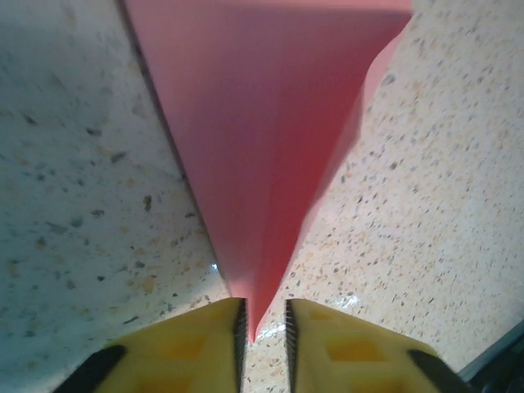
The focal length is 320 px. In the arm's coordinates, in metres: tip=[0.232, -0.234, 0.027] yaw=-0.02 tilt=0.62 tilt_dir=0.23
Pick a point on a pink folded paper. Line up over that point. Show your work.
Pink folded paper: at (262, 147)
Where the gripper would land: (234, 282)
Error right in the image ~ 0.012 m
Error up in the image ~ 0.044 m
Image right, in the arm's axes = (cos(yaw), sin(yaw)) = (cos(-0.02), sin(-0.02)) = (1.000, -0.020)
Image up, in the arm's axes = (-sin(yaw), cos(yaw)) = (0.020, 1.000)
Move = error right * image right + error up * image up = 0.012 * (1.000, -0.020) + 0.044 * (0.020, 1.000) = (0.013, 0.044) m
Target = tip + move = (0.232, -0.234) + (0.013, 0.044) = (0.245, -0.190) m
Distance to move = sqrt(0.013**2 + 0.044**2) = 0.046 m
Already lined up (within 0.02 m)? 0.046 >= 0.02, so no
